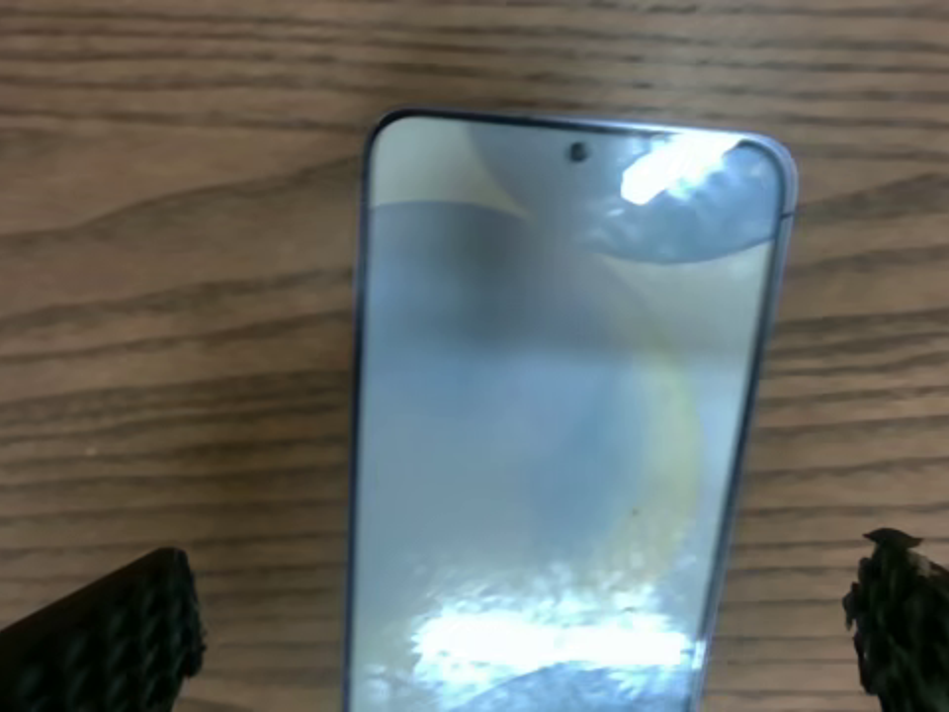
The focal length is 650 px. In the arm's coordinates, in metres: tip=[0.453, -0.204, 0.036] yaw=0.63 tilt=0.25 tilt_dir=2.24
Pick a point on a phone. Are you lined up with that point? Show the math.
Phone: pixel (574, 240)
Where the gripper would land: (504, 497)
Error right in the image ≈ 0.012 m
Error up in the image ≈ 0.050 m
Image right, in the arm's axes = (cos(yaw), sin(yaw)) = (cos(0.63), sin(0.63)) = (0.808, 0.589)
Image up, in the arm's axes = (-sin(yaw), cos(yaw)) = (-0.589, 0.808)
Move = error right * image right + error up * image up = 0.012 * (0.808, 0.589) + 0.050 * (-0.589, 0.808) = (-0.020, 0.047) m
New position = tip + move = (0.453, -0.204) + (-0.020, 0.047) = (0.433, -0.157) m
Length of the move = sqrt((-0.020)^2 + 0.047^2) = 0.051 m
Lined up (within 0.02 m)? 0.051 >= 0.02, so no
